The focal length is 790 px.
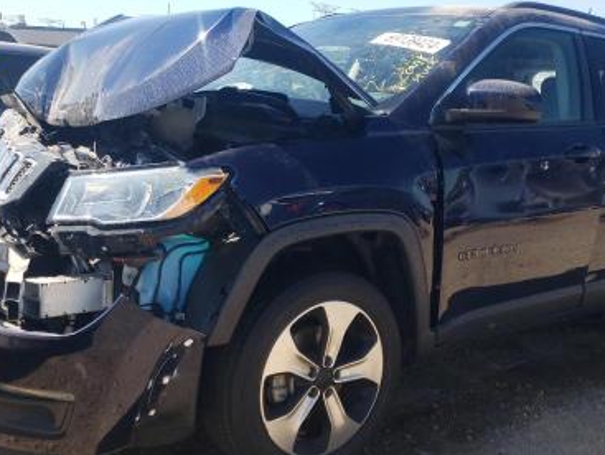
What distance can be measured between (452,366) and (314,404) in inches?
63.2

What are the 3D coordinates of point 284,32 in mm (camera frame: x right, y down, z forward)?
(-67, -729, 2984)

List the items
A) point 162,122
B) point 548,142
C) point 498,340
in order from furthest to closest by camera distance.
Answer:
point 498,340 → point 548,142 → point 162,122

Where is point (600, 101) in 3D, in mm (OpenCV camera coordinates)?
(1546, -653, 4071)

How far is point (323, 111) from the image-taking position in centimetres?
310

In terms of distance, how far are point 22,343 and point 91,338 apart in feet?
0.70

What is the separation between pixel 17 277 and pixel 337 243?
1149 mm

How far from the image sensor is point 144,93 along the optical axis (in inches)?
113

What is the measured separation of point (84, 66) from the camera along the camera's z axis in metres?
3.46

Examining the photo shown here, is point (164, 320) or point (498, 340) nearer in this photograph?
point (164, 320)

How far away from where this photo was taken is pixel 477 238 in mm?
3315

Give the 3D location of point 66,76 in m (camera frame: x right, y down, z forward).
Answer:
(-1.04, -0.67, 3.55)

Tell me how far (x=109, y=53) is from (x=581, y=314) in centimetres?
263

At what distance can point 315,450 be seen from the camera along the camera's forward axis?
295 cm

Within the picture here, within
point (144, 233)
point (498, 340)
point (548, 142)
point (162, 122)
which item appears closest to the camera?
point (144, 233)

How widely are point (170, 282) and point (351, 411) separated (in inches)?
37.8

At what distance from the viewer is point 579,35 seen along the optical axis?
4072 mm

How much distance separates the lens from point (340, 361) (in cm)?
295

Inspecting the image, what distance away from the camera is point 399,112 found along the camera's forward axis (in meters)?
3.18

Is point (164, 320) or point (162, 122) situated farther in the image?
point (162, 122)

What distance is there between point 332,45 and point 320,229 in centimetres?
158

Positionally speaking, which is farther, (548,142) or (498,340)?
(498,340)

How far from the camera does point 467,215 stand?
3.26 metres
